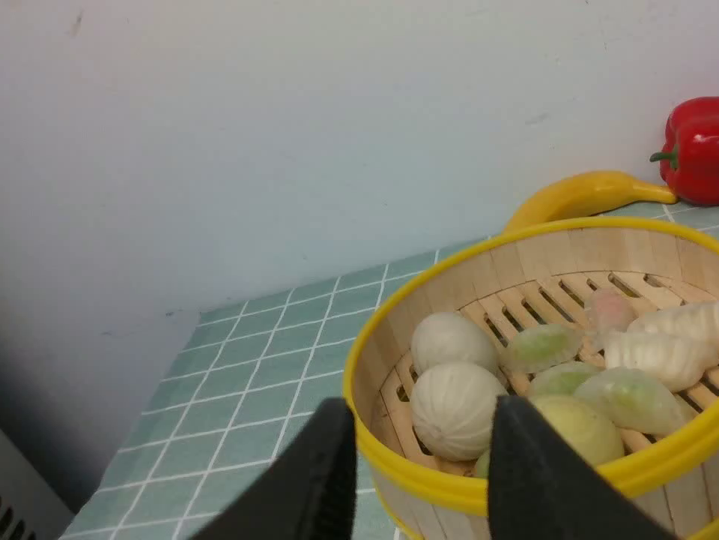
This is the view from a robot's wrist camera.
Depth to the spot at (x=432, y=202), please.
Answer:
58.2cm
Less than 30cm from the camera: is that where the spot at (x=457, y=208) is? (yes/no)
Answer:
No
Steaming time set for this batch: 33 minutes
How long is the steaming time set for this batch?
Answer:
The steaming time is set to 33 minutes.
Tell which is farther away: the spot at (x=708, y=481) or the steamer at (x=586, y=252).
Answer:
The steamer at (x=586, y=252)
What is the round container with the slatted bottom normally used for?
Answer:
It is normally used for steaming food such as dumplings and buns.
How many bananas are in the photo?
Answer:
There is one banana.
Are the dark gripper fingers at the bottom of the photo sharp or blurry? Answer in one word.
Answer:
Blurry
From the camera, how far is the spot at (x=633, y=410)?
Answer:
29.2cm
